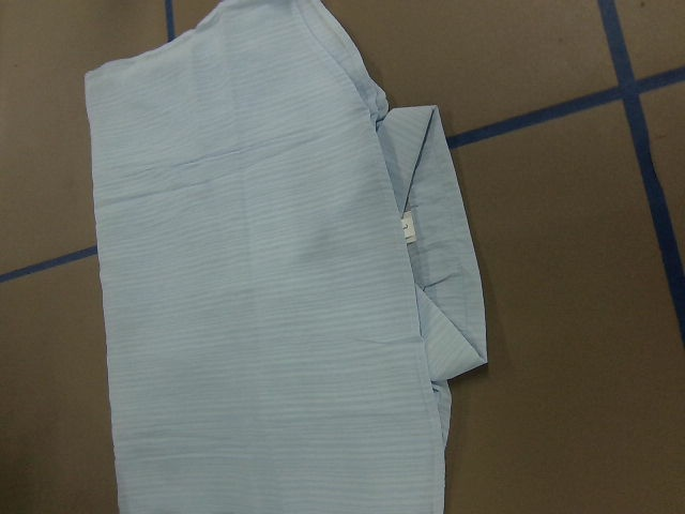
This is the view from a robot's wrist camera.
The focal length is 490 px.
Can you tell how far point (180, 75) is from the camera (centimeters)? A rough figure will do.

52 cm

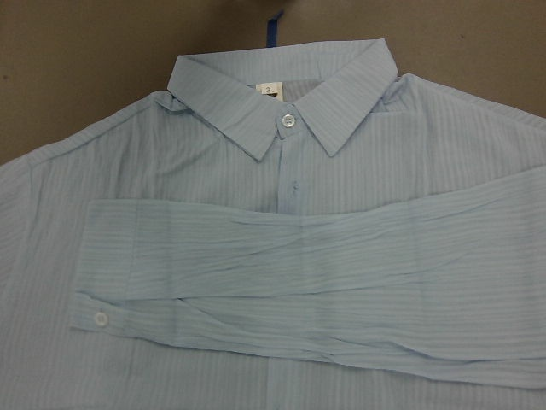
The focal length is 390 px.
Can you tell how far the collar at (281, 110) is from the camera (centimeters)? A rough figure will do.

37 cm

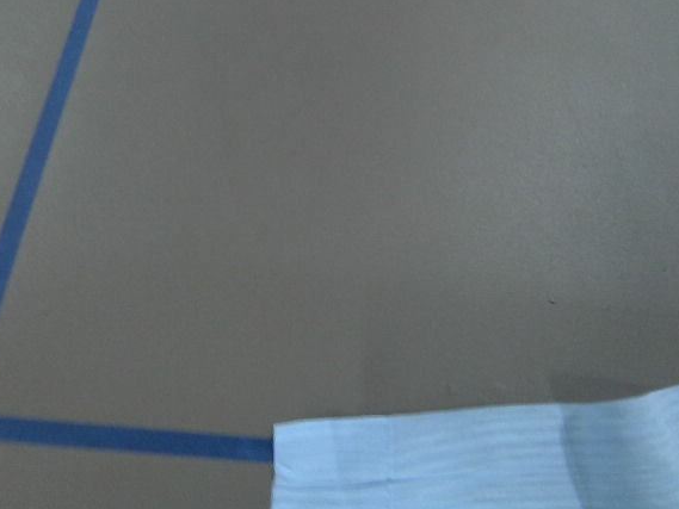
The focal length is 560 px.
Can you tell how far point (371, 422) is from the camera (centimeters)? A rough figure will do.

24 cm

